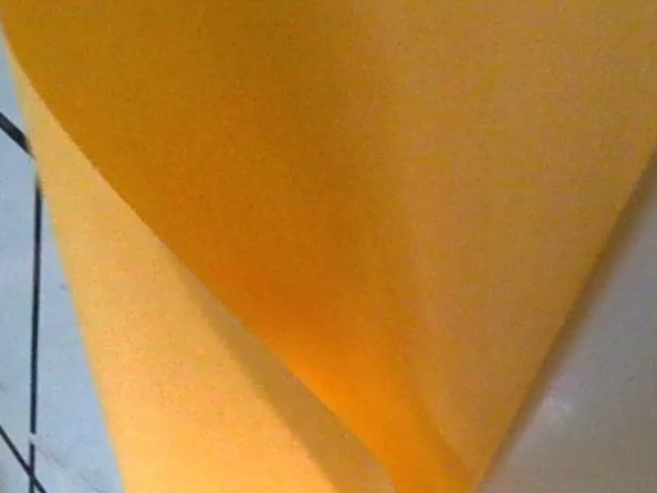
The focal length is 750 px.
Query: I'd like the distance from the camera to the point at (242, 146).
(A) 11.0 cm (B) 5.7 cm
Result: A
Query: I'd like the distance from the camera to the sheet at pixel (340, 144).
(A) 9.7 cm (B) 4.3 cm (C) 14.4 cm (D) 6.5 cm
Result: A
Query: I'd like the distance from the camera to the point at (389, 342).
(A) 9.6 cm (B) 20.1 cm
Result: A
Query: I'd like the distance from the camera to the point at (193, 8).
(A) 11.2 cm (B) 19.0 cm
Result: A
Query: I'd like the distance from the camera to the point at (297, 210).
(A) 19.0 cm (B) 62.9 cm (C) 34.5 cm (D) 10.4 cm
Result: D
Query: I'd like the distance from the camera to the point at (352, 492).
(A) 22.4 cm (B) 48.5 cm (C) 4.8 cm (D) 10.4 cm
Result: D
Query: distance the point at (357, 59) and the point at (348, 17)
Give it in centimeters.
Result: 0.5 cm
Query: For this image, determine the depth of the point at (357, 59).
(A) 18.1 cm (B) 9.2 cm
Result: B
